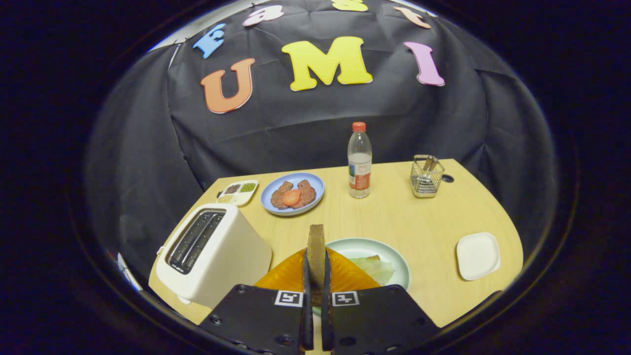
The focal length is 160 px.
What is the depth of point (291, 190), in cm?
49.5
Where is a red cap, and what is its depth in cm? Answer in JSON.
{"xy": [358, 124], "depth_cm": 34.6}
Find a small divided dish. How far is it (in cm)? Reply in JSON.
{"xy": [233, 196], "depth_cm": 52.5}
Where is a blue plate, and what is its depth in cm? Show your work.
Location: (294, 178)
Endpoints: (262, 204), (323, 184)
Size in the image = sqrt((323 - 262)^2 + (204 - 184)^2) = 64 px
Actual size: about 21.1 cm
Distance = focal length * actual size / size in the image = 160 * 21.1 / 64 = 52.8 cm
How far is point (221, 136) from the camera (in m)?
0.69
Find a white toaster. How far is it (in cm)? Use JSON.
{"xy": [215, 255], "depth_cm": 14.2}
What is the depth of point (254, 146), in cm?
73.5
